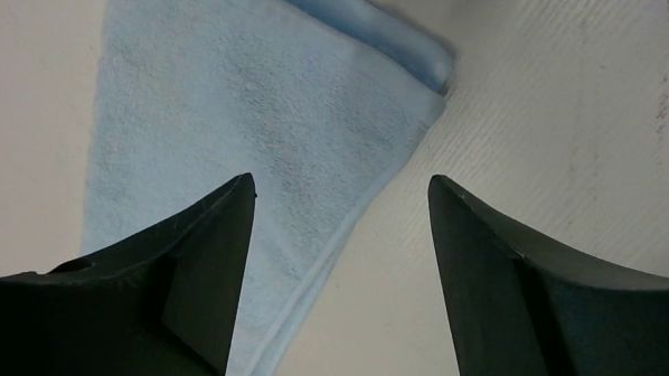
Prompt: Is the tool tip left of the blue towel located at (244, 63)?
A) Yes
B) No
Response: B

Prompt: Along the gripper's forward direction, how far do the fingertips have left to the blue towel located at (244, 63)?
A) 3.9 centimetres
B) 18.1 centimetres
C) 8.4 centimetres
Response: C

